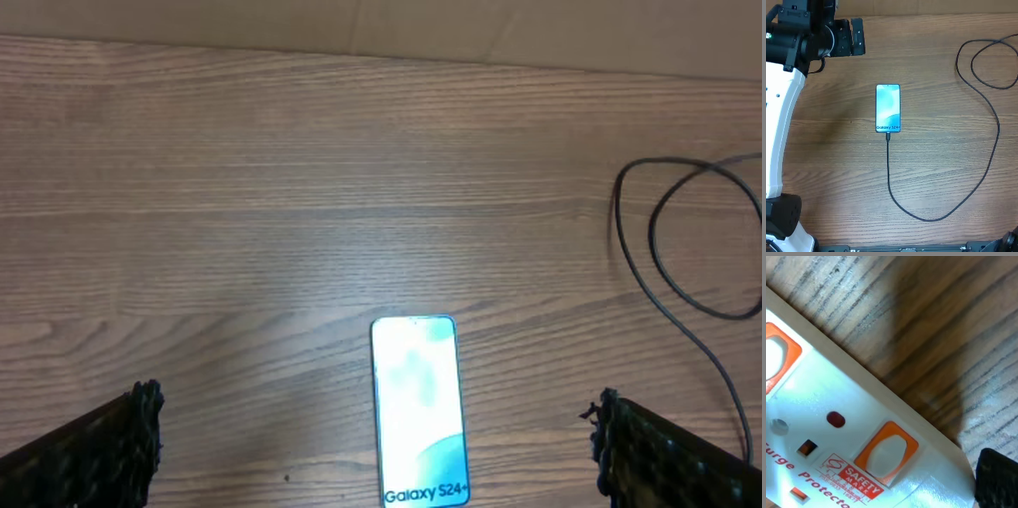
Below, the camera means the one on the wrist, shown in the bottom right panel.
how far do my fingers have to go to hit the socket seen at (x=843, y=423), each way
0.5 centimeters left / 1.8 centimeters up / 0.0 centimeters back

